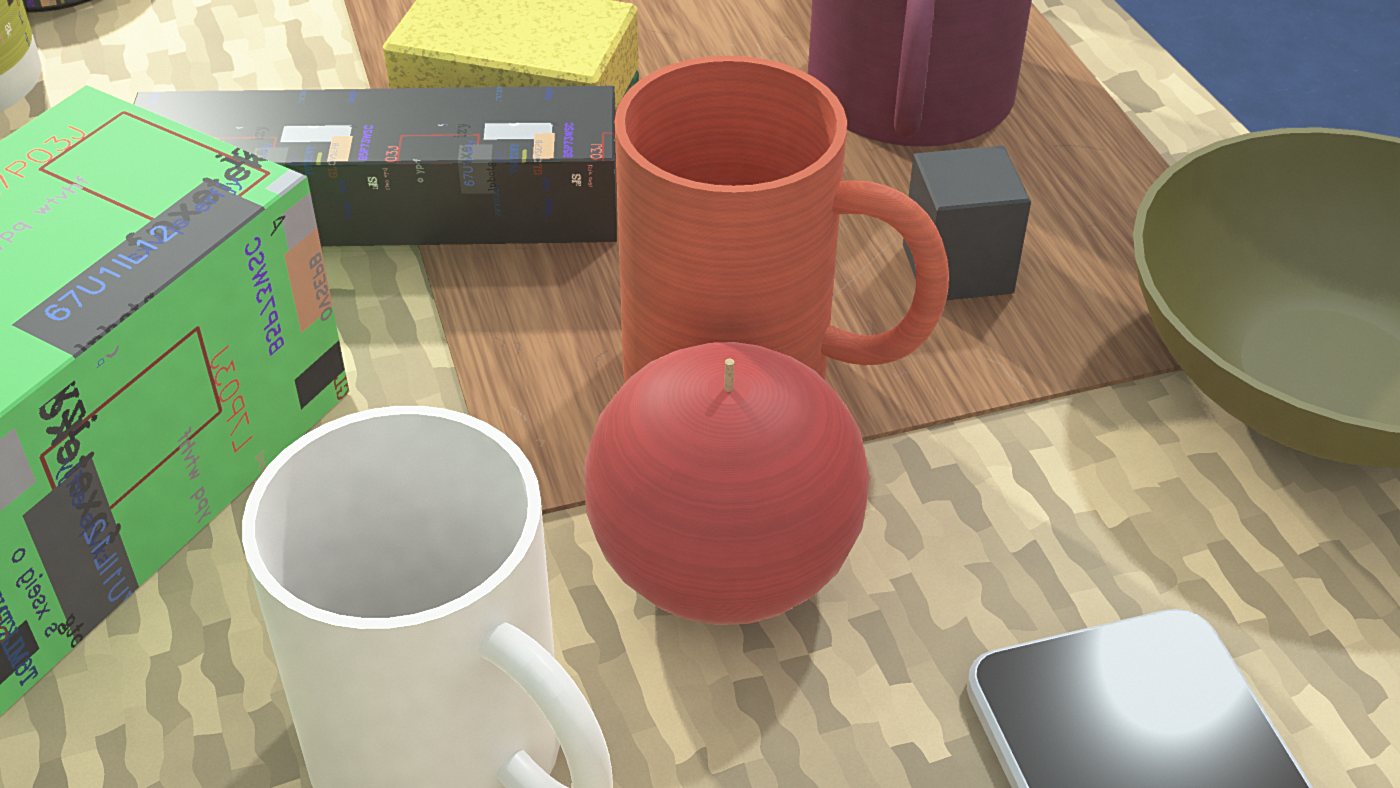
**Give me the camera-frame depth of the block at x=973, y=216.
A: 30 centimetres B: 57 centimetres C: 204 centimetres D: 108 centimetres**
B

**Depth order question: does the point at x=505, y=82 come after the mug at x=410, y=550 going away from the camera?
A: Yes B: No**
A

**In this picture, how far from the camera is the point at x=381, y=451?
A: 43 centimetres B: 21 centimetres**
A

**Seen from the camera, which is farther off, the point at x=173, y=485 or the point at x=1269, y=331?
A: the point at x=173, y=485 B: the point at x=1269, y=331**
B

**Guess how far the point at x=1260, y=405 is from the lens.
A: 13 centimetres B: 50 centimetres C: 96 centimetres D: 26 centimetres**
B

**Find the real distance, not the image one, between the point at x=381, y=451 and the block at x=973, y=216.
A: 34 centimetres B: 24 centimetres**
B

